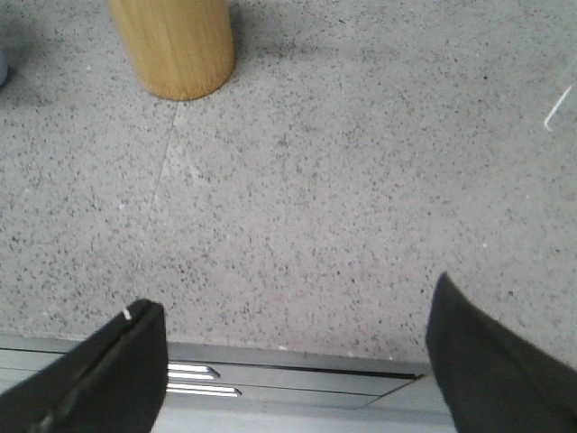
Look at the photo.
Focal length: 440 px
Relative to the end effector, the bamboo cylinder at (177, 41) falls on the left.
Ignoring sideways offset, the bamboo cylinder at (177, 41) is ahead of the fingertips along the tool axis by 214 mm.
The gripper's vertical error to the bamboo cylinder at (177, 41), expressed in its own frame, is 69 mm up.
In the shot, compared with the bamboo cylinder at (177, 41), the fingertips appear lower.
